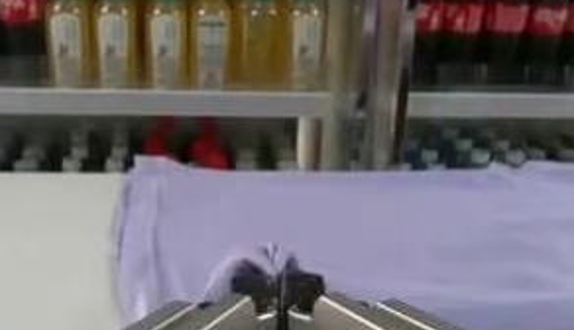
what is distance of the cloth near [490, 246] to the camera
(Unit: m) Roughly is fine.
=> Maybe 0.39m.
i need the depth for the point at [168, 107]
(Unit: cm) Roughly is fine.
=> Depth: 95cm.
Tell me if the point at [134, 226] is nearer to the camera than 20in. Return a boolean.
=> true
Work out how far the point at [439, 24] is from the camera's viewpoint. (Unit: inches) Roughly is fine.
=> Roughly 40in.
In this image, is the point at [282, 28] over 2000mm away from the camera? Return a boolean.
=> false
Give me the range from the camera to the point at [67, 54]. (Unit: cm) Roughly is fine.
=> The point at [67, 54] sits about 92cm away.
